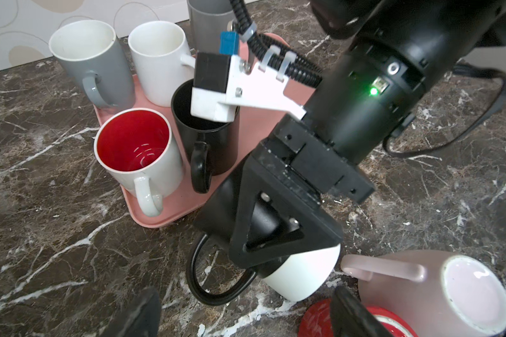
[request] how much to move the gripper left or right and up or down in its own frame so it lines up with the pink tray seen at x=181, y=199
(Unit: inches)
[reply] The gripper should go 3.3 in left and 2.7 in down.
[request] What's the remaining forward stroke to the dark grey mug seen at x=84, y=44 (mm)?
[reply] It's 291 mm.
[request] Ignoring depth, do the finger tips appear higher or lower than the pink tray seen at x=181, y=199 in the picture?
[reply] The finger tips are lower in the picture.
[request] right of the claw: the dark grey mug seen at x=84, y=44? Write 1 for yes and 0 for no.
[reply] 0
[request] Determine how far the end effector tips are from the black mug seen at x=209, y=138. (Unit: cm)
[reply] Something like 17.5 cm.
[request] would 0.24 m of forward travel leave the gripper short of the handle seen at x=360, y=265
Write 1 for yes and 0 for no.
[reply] 0
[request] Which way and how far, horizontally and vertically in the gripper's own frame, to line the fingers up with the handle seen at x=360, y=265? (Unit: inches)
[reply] The in-plane displacement from the gripper axis to the handle seen at x=360, y=265 amounts to 4.9 in right and 3.5 in down.
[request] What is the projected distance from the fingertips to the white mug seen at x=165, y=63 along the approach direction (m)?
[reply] Estimated 0.276 m.
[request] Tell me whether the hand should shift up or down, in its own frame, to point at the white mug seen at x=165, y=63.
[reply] It's up.
